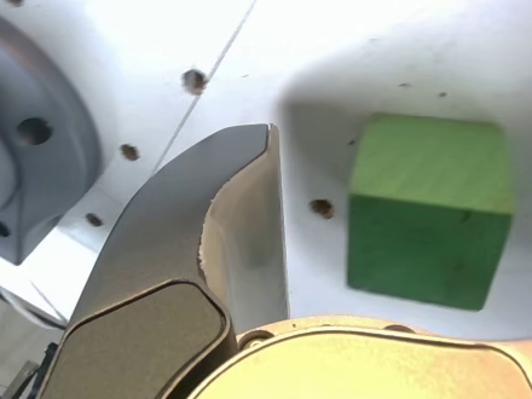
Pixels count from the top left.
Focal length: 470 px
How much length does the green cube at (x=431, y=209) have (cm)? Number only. 5.5
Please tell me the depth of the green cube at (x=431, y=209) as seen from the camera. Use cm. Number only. 11.8
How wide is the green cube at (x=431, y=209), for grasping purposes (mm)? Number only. 39
